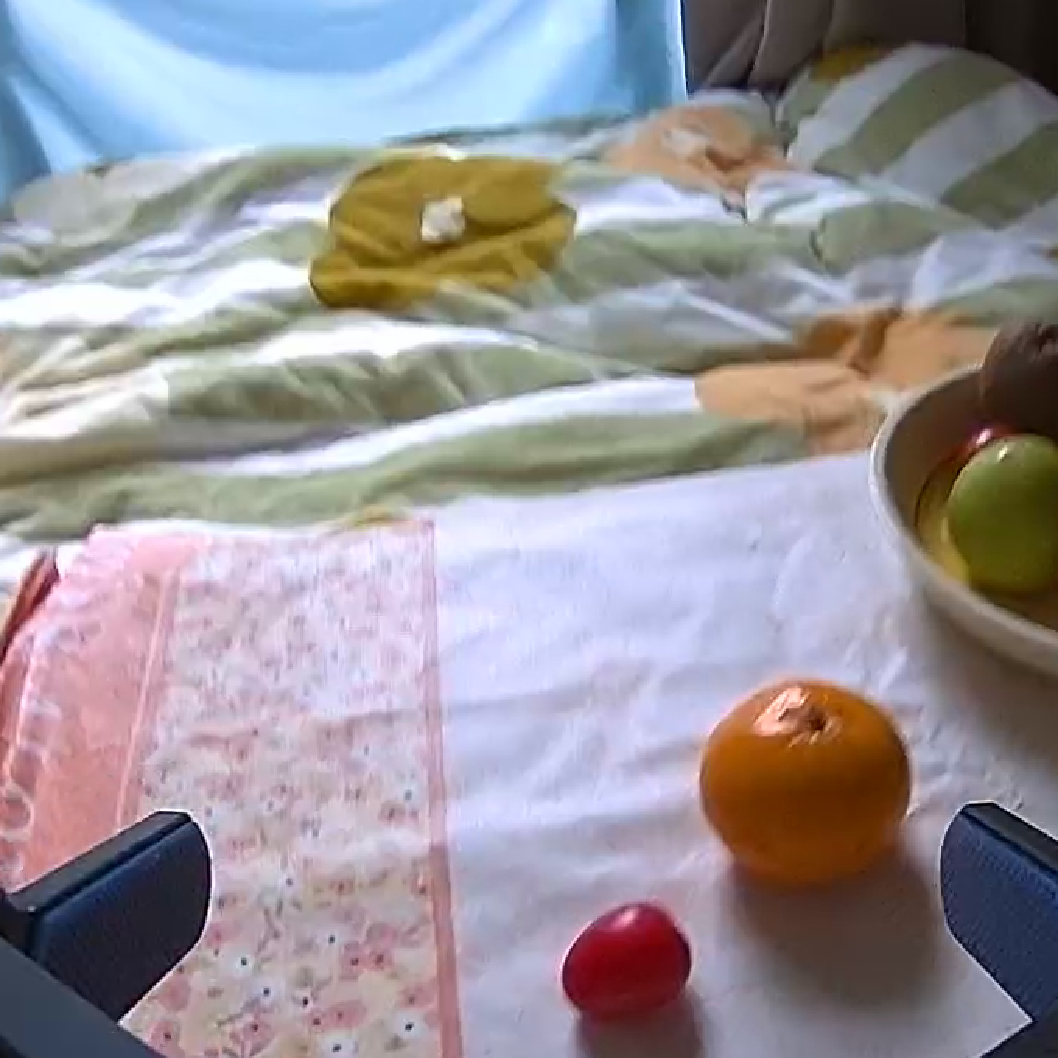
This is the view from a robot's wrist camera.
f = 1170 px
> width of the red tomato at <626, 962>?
35mm
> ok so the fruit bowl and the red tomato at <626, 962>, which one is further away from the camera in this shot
The fruit bowl
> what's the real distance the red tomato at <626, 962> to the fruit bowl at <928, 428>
265mm
